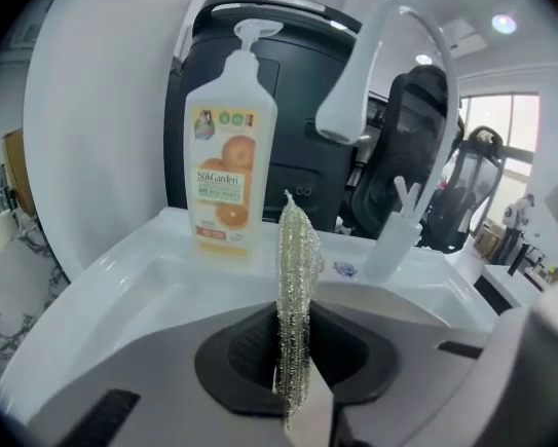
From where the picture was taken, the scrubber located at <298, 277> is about 0.09 m away.
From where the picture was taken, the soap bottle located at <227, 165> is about 0.15 m away.
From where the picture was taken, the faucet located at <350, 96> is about 0.07 m away.
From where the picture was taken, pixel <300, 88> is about 0.30 m away.
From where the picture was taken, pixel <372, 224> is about 0.59 m away.
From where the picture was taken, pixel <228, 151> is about 0.15 m away.
